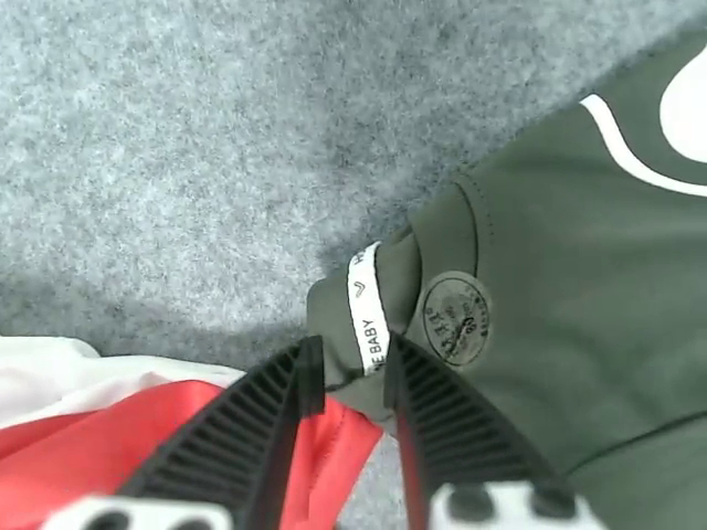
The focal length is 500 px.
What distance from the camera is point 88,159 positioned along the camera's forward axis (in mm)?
174

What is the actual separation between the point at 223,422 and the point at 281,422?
11 millimetres

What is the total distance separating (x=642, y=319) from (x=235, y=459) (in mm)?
154

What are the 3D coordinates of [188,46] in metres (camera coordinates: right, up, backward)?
(-0.053, 0.072, -0.164)

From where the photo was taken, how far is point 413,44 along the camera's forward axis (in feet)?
0.53

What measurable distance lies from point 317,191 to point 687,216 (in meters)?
0.13

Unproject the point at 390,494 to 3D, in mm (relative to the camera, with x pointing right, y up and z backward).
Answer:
(16, -93, -204)

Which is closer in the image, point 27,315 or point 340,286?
point 340,286

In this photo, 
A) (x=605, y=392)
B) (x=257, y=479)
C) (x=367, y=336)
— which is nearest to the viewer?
(x=257, y=479)

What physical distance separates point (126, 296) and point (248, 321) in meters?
0.05

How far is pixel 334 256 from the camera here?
180mm

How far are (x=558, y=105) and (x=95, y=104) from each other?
0.506ft

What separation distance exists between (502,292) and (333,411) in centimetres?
7.4

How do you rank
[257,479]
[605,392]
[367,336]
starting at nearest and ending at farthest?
[257,479], [367,336], [605,392]

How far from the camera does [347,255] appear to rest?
17.9cm

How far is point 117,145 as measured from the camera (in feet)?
0.56

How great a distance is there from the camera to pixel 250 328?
0.19m

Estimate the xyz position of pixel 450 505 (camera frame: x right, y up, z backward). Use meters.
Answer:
(0.014, -0.035, -0.073)

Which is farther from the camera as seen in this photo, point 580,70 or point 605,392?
point 605,392

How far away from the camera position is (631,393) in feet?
0.62

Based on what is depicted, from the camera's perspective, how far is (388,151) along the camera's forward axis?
171 millimetres

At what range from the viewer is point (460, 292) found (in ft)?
0.57

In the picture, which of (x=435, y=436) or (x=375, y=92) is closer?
(x=435, y=436)
